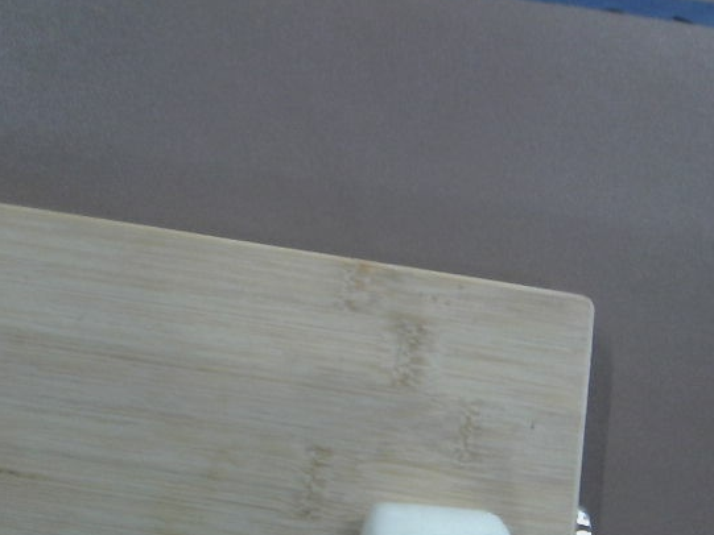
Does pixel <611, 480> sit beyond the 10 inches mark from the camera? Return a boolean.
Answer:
false
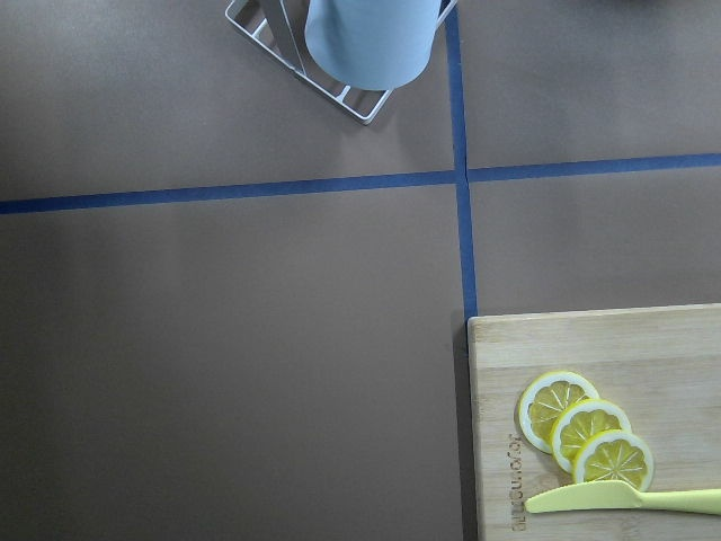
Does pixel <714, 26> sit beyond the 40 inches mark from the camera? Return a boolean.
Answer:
false
